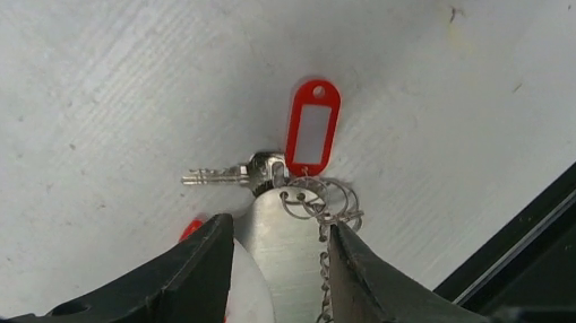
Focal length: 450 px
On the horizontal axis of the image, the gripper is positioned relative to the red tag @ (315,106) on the left.
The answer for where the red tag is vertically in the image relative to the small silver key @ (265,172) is up.
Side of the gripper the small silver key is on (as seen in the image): left
